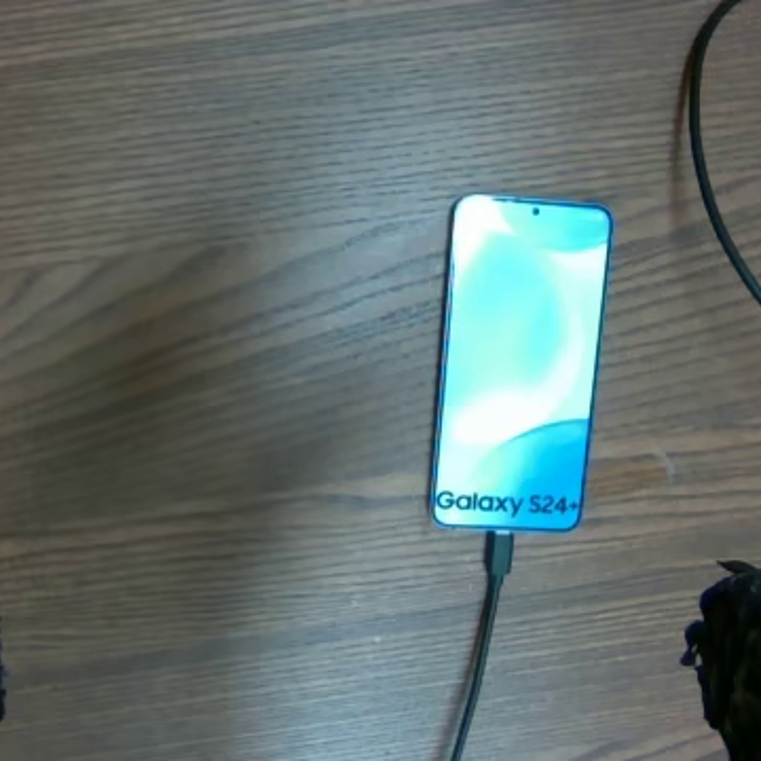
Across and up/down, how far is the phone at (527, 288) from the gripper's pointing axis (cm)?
9.3 to the right; 3.0 down
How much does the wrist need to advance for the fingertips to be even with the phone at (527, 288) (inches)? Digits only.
9.4
